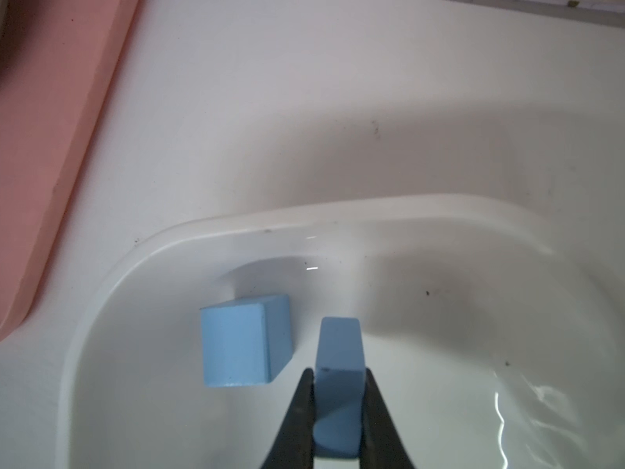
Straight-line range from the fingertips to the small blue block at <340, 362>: 18 millimeters.
